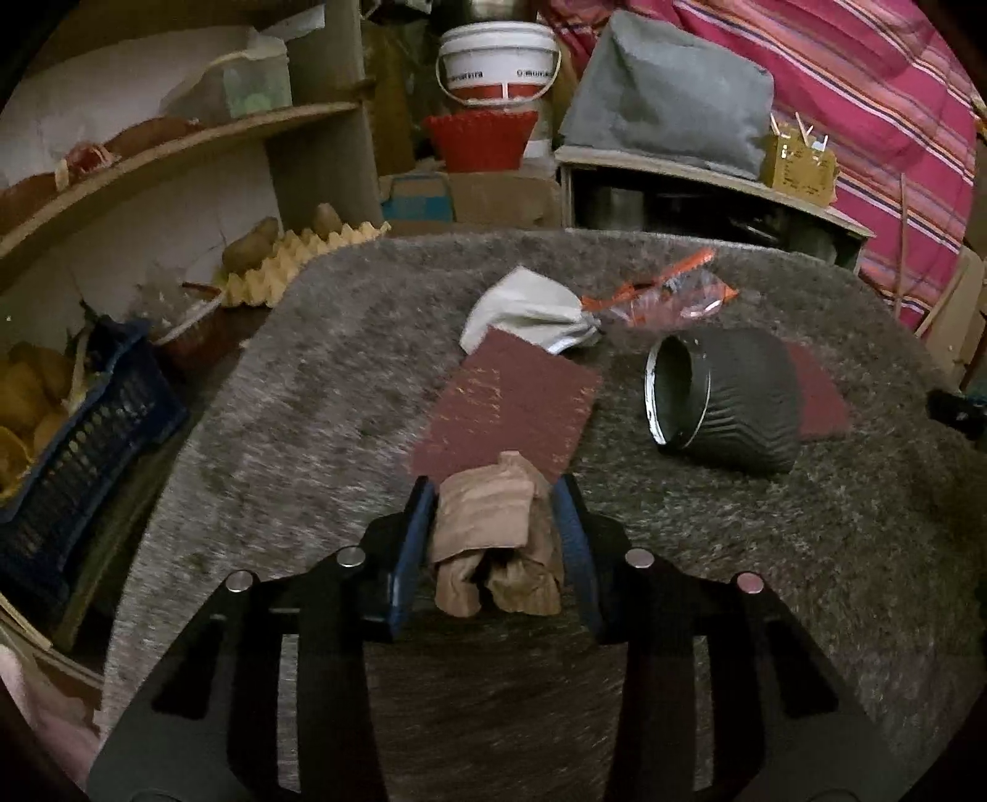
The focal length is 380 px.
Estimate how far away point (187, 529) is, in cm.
14.2
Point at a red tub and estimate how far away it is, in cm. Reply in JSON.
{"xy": [479, 139], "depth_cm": 60.2}
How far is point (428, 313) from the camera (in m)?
0.271
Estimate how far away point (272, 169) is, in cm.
62.0
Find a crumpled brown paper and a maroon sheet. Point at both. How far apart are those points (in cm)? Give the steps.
Crumpled brown paper: at (488, 525), depth ~ 9.6 cm
Maroon sheet: at (512, 401), depth ~ 16.8 cm
Difference across the image ~ 3.2 cm
Depth difference = 16.8 - 9.6 = 7.2 cm
Total distance = sqrt(difference across the image**2 + depth difference**2) = sqrt(3.2**2 + 7.2**2) = 7.9 cm
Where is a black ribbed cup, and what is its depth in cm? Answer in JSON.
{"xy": [728, 401], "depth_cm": 14.0}
